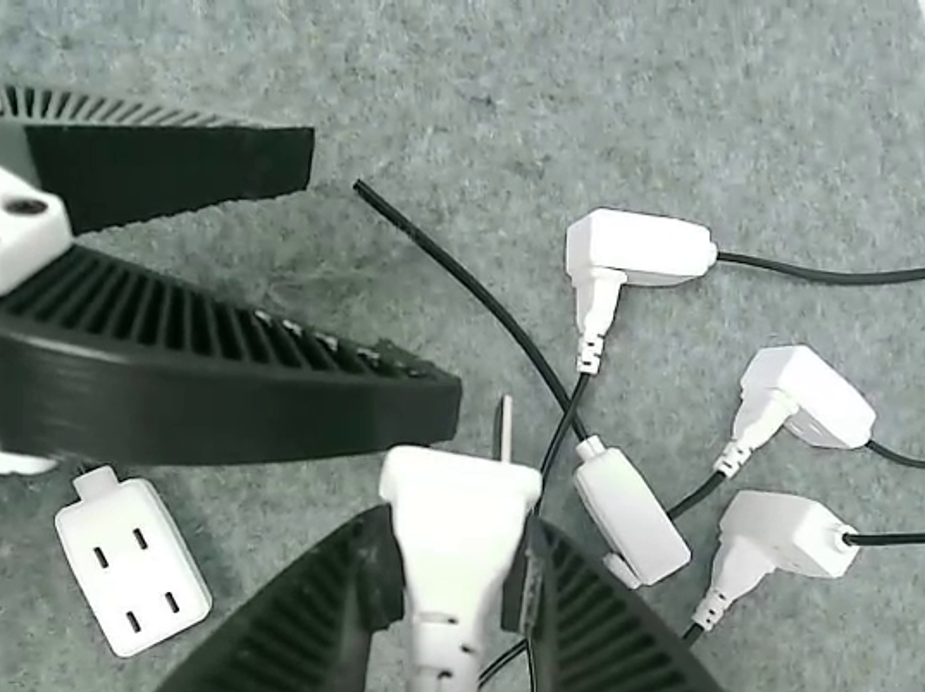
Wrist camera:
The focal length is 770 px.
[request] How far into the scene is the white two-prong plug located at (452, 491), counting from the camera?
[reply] about 129 mm
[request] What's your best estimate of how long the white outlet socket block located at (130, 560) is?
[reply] about 58 mm
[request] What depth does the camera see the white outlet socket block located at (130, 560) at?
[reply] about 240 mm
